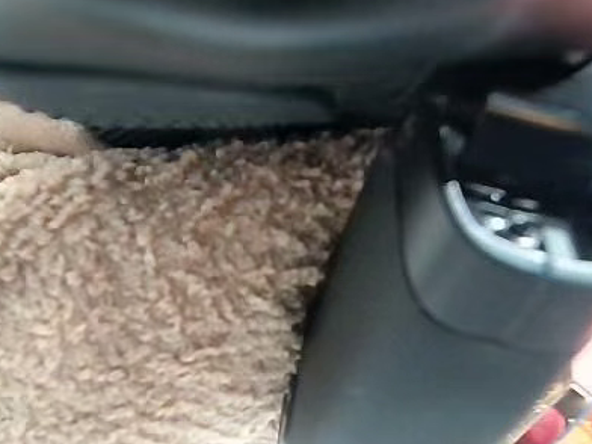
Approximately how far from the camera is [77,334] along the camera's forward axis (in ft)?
0.257

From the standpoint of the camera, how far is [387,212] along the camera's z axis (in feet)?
0.215

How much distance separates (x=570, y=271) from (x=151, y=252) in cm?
6.0

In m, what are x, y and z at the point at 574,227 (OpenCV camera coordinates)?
(0.039, 0.001, 0.067)

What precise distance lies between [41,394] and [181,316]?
3.2cm

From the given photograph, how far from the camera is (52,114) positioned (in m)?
0.064

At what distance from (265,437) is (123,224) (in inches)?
1.93

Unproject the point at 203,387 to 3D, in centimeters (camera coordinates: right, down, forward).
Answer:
(-1.7, 3.1, 8.1)

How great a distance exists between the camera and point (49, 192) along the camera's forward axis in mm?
75

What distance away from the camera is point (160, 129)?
0.071 metres

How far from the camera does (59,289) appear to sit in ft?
0.252

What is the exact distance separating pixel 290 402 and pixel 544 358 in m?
0.043

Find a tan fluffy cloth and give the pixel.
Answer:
[47,342]

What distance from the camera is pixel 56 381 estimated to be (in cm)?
8.0

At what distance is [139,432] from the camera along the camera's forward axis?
0.082 meters
